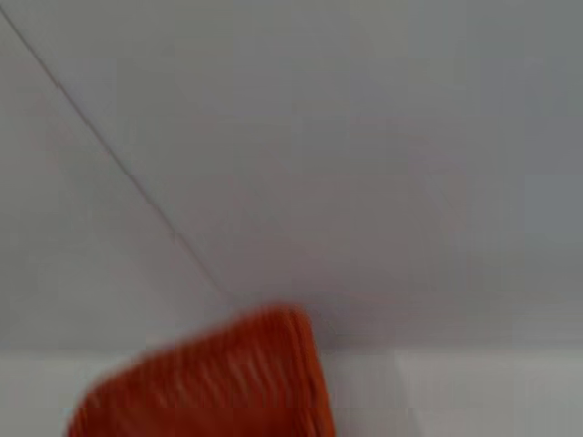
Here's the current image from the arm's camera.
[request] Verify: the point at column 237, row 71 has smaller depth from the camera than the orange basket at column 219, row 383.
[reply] yes
